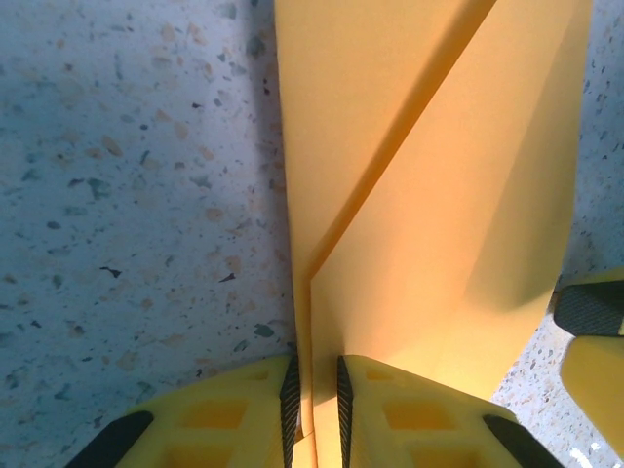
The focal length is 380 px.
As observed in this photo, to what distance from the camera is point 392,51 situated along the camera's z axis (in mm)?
76

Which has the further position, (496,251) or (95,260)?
(496,251)

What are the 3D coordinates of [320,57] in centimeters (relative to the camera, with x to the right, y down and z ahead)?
(0.2, -3.3, 7.1)

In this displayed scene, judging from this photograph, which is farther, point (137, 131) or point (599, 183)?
point (599, 183)

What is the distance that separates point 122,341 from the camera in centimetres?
7.3

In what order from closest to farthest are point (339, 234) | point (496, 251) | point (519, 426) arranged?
point (519, 426)
point (339, 234)
point (496, 251)

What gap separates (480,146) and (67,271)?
9.4cm

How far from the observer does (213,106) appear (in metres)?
0.07

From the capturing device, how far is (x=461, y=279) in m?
0.11

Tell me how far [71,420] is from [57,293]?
27 millimetres

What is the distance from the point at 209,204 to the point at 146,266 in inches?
0.65

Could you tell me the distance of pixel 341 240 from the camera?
0.276 feet

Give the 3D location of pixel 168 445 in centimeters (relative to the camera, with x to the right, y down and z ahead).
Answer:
(-2.2, 3.2, 5.7)

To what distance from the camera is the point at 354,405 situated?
6.8 cm

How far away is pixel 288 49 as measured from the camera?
6.8cm

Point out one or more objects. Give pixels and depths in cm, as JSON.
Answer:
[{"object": "paper plane", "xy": [438, 195], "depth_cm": 9.3}]

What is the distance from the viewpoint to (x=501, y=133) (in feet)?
0.32

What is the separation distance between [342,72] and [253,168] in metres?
0.03
